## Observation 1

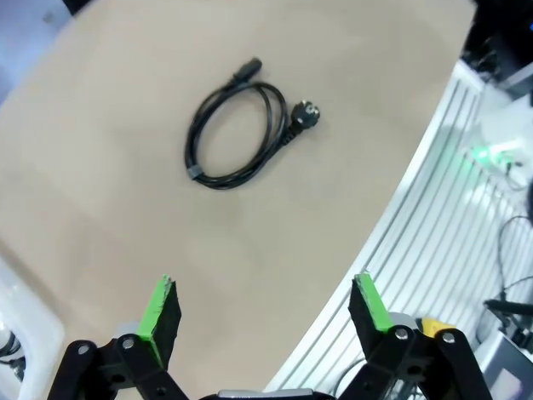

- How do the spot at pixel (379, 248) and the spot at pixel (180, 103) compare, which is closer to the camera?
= spot at pixel (180, 103)
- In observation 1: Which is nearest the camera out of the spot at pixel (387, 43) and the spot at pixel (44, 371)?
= spot at pixel (44, 371)
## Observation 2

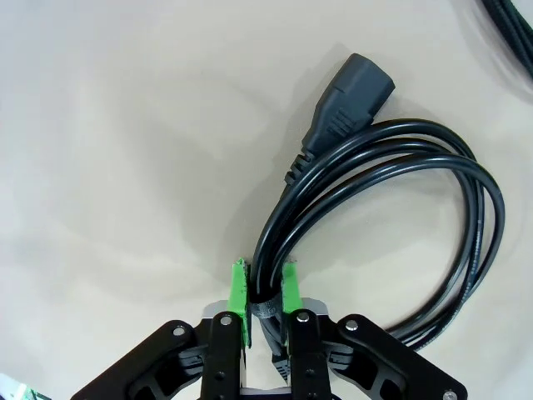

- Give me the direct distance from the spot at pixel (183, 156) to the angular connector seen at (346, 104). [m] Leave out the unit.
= 0.075
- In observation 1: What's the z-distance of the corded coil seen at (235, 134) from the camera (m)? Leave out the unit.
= 0.395
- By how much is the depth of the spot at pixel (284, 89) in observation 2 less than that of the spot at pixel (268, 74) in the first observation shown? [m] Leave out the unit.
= 0.289
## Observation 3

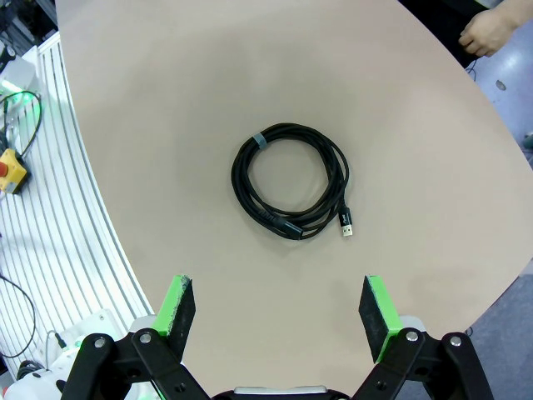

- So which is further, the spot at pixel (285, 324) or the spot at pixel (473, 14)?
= spot at pixel (473, 14)
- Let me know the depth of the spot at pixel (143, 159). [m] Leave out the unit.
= 0.389
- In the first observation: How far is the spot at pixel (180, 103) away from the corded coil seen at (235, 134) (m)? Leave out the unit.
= 0.088
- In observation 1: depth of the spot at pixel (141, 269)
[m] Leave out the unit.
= 0.360
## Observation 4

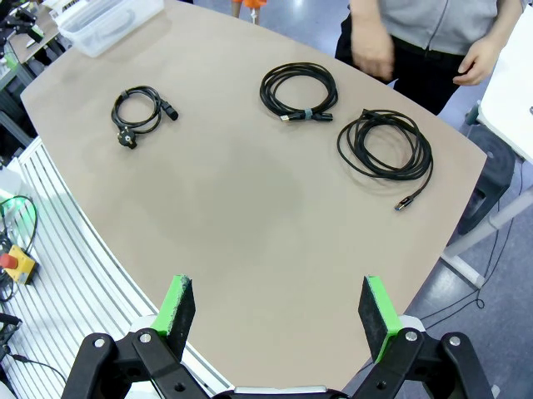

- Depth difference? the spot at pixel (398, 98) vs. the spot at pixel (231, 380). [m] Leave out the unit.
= 0.168
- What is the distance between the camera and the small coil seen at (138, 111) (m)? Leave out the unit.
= 0.593
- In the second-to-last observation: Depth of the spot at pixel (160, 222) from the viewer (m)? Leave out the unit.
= 0.371
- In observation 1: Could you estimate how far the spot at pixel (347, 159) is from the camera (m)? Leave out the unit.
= 0.406
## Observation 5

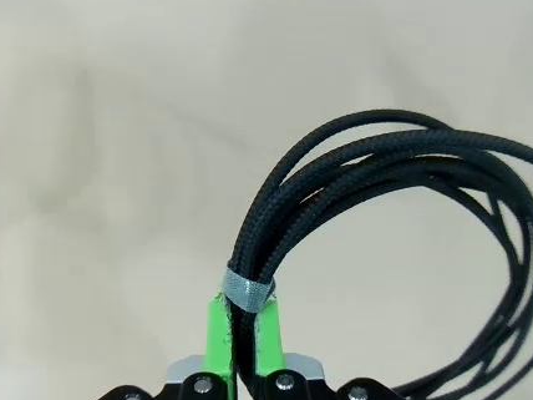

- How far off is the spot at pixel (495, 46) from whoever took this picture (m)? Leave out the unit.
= 0.383
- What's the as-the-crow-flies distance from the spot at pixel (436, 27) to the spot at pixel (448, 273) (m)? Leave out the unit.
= 0.226
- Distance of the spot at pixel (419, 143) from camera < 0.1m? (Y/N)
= N
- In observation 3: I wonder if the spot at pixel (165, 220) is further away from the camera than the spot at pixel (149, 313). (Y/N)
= N
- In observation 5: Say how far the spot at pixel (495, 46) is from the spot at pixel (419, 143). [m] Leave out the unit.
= 0.326
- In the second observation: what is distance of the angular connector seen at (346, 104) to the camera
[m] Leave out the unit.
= 0.112
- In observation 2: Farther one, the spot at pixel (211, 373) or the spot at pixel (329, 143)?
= spot at pixel (329, 143)
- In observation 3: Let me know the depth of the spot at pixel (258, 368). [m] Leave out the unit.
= 0.332
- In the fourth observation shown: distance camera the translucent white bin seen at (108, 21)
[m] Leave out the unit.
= 0.650
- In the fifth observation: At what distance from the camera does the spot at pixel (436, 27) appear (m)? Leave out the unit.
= 0.380
